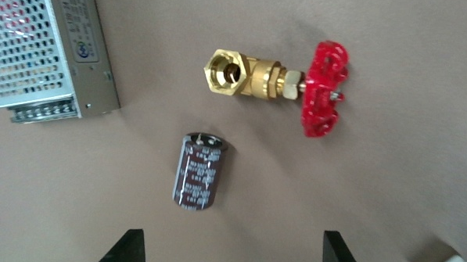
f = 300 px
Would the claim 'the electrolytic capacitor sits to the left of the red handle from the camera's view' be a mistake?
No
If someone named the wrong side of the electrolytic capacitor for the red handle from the camera's view, which side would a correction say: left or right?
Right
